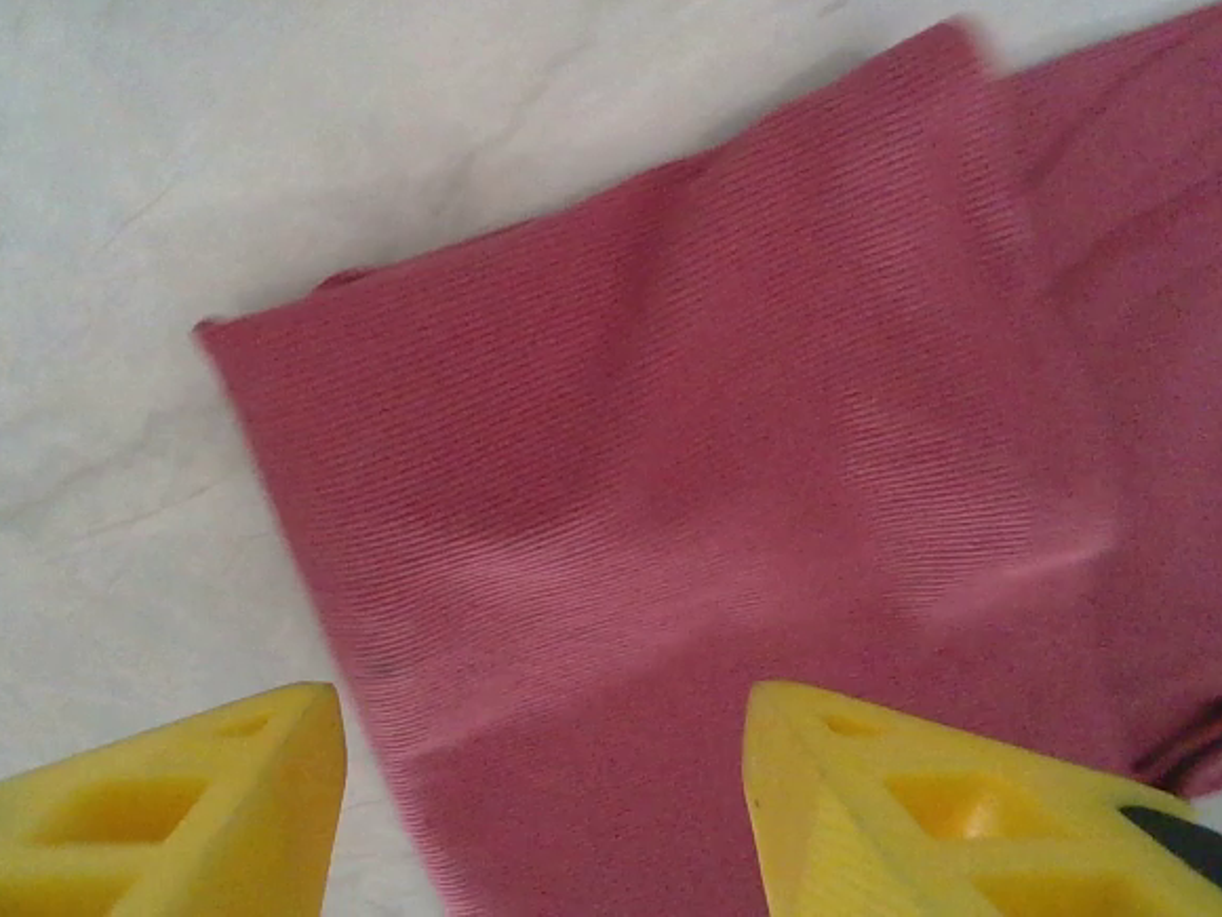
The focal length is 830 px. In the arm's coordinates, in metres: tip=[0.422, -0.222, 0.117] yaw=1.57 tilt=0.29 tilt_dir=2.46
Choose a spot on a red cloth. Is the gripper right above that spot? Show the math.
Red cloth: pixel (841, 405)
Where the gripper would land: (475, 517)
Gap right in the picture: about 0.076 m
Gap up in the picture: about 0.018 m
Picture right, in the arm's axes = (cos(yaw), sin(yaw)) = (cos(1.57), sin(1.57)) = (0.001, 1.000)
Picture up, in the arm's axes = (-sin(yaw), cos(yaw)) = (-1.000, 0.001)
Move = gap right * picture right + gap up * picture up = 0.076 * (0.001, 1.000) + 0.018 * (-1.000, 0.001) = (-0.018, 0.076) m
Target = tip + move = (0.422, -0.222) + (-0.018, 0.076) = (0.404, -0.146) m
Distance to move = sqrt((-0.018)^2 + 0.076^2) = 0.078 m
Lined up (within 0.02 m)? 0.078 >= 0.02, so no
